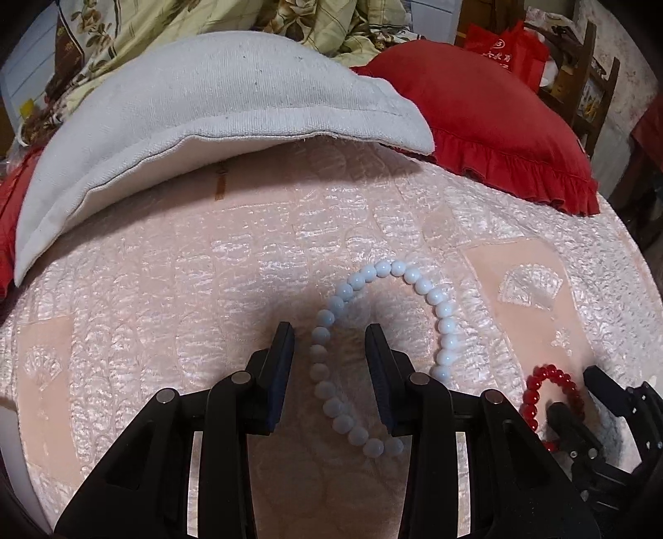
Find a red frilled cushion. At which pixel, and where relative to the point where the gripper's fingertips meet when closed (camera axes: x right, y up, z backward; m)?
(489, 108), offset (0.173, 0.209, -0.059)

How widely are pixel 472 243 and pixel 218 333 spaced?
17.6cm

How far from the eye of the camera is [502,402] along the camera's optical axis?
0.197 feet

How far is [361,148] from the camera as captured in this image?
20.7 cm

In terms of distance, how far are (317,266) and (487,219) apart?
143 millimetres

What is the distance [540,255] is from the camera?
0.531 ft

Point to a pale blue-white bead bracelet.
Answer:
(444,328)

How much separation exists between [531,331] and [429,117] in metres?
0.219

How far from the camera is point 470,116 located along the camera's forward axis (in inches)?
7.73

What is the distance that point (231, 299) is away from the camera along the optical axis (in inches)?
5.43

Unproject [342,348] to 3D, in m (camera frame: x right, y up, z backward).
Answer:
(0.007, -0.040, -0.126)

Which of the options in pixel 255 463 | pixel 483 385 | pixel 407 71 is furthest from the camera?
pixel 407 71

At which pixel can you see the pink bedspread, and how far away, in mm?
[166,299], 135 mm

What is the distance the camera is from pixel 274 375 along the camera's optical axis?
0.082 metres

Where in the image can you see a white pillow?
(187, 104)

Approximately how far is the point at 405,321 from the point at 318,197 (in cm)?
10.5

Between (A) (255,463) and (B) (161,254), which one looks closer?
(A) (255,463)

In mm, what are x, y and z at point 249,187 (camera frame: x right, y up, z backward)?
(-62, 65, -185)

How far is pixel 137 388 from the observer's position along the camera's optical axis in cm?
10.5

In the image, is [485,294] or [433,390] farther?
[485,294]

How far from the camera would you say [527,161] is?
0.193 meters
